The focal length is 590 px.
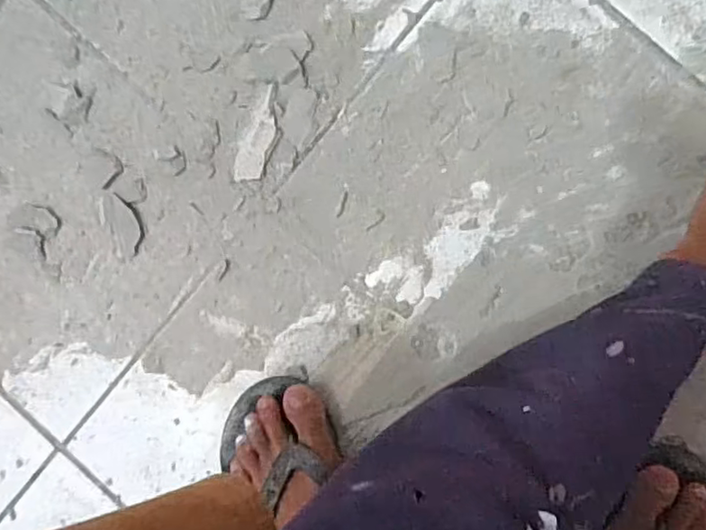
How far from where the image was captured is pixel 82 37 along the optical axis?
21.02 inches

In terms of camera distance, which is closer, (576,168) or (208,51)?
(576,168)

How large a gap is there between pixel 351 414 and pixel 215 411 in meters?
0.124

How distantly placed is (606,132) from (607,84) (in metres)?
0.037

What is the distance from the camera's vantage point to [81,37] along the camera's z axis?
534 mm

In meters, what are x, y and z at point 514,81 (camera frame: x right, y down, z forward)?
(0.129, -0.146, 0.467)

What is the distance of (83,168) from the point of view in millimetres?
537

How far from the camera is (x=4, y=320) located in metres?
0.572

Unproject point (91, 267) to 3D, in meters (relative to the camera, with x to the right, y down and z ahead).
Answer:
(-0.235, 0.002, 0.552)

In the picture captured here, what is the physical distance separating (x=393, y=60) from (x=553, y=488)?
34.8 cm

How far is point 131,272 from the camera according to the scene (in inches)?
21.58

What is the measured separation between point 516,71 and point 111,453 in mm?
496

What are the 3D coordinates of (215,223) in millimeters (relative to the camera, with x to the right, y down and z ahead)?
(-119, -36, 526)

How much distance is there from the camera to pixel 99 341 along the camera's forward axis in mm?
560

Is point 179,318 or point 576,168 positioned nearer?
point 576,168

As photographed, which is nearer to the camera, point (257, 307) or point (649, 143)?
point (649, 143)

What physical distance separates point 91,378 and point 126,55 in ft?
0.956

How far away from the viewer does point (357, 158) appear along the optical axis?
0.497 meters

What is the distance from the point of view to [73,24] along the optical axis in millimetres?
533

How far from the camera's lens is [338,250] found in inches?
20.04

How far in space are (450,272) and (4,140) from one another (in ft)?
1.349
